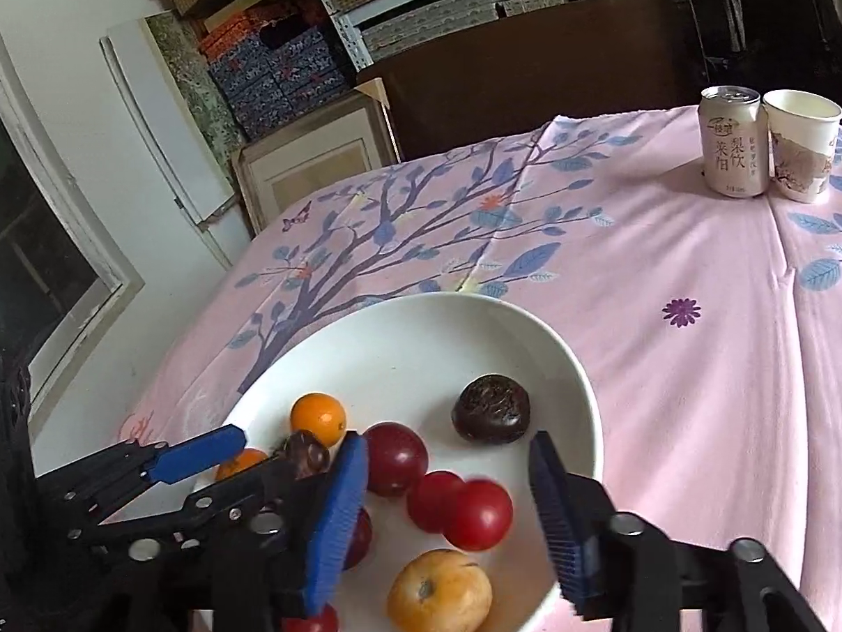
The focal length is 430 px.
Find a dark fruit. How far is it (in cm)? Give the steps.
Location: (494, 407)
Endpoints: (452, 409), (530, 409)
Span in the image = 530 - 452 = 78 px
Actual span ≈ 4.0 cm
Depth = focal length × actual span / span in the image = 430 × 4.0 / 78 = 22.1 cm
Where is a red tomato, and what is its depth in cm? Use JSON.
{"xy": [479, 521], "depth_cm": 16.7}
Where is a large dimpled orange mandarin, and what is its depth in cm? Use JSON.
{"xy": [316, 414], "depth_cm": 25.0}
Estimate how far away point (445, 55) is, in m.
0.980
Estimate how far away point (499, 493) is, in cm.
17.7
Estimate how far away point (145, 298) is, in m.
1.120
